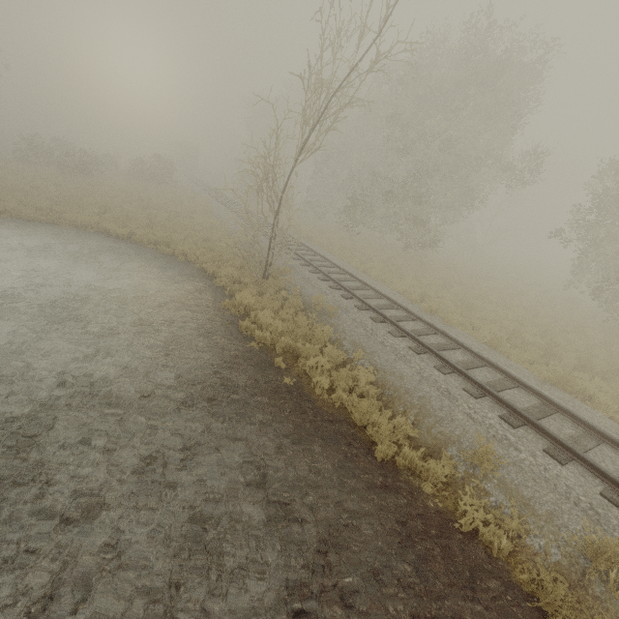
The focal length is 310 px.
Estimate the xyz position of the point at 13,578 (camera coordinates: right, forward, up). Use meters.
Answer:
(-3.51, 3.66, -3.19)

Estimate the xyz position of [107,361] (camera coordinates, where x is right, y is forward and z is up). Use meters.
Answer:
(-4.81, 7.39, -1.23)

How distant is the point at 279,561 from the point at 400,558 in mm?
1847

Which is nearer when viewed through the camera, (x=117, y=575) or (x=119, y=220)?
(x=117, y=575)

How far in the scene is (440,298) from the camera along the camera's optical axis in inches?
658

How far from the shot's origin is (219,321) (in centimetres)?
1010

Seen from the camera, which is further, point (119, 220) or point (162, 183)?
point (162, 183)

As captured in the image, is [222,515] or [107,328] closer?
[222,515]

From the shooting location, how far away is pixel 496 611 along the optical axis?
4.28 meters

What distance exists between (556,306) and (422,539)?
775 inches

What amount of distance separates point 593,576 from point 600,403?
7.11m

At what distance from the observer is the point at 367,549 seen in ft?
15.4

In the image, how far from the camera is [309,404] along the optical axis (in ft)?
24.0

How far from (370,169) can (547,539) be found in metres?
26.7

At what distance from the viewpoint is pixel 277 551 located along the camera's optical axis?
14.6 feet

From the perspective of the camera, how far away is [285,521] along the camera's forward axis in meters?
4.84

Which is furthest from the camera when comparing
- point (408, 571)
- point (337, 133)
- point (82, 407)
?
point (337, 133)

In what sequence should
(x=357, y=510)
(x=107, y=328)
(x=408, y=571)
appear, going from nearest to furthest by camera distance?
(x=408, y=571) < (x=357, y=510) < (x=107, y=328)

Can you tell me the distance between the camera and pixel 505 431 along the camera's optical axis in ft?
22.2

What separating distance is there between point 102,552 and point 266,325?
664 cm

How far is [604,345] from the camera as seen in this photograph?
14383 millimetres
